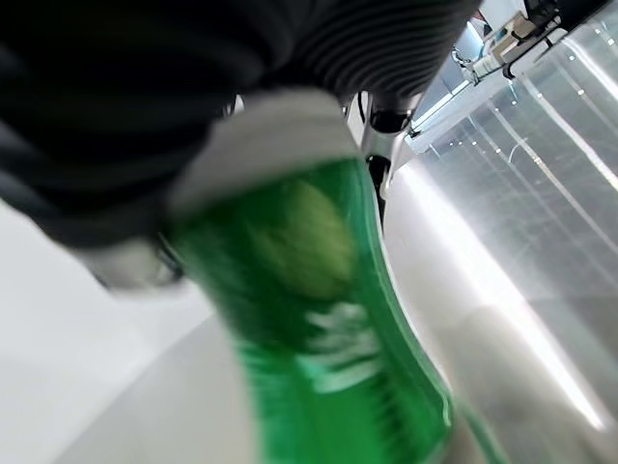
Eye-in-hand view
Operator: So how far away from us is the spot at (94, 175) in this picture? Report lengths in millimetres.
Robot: It's roughly 61 millimetres from the lens.
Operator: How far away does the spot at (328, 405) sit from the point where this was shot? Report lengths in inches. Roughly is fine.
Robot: 4 inches, roughly.
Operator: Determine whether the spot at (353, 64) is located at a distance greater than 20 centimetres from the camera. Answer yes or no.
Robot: no
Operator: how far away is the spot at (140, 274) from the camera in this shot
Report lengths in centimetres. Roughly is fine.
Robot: About 9 centimetres from the camera.
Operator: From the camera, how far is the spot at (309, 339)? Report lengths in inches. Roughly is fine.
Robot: Roughly 4 inches from the viewpoint.
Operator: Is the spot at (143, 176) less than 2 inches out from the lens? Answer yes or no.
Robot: no
